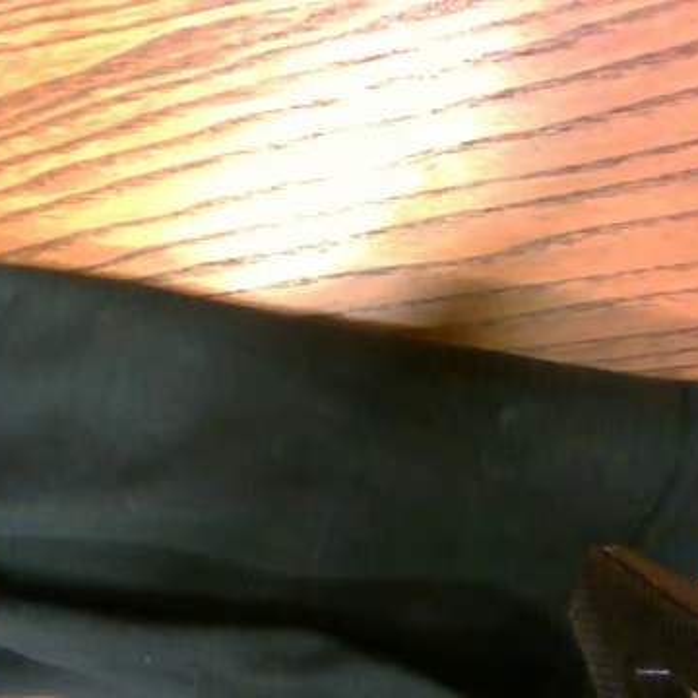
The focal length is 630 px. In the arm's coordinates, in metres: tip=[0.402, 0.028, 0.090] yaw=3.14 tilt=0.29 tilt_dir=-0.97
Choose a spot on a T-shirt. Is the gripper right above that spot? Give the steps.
T-shirt: pixel (247, 427)
Spot straight below the gripper: (333, 412)
Offset right in the picture ~ -0.025 m
Offset up in the picture ~ -0.006 m
Picture right, in the arm's axes = (cos(yaw), sin(yaw)) = (cos(3.14), sin(3.14)) = (-1.000, 0.002)
Picture up, in the arm's axes = (-sin(yaw), cos(yaw)) = (-0.002, -1.000)
Move = offset right * picture right + offset up * picture up = -0.025 * (-1.000, 0.002) + (-0.006) * (-0.002, -1.000) = (0.025, 0.006) m
New position = tip + move = (0.402, 0.028) + (0.025, 0.006) = (0.427, 0.034) m
Length of the move = sqrt(0.025**2 + 0.006**2) = 0.026 m
Lined up (within 0.02 m)? 0.026 >= 0.02, so no
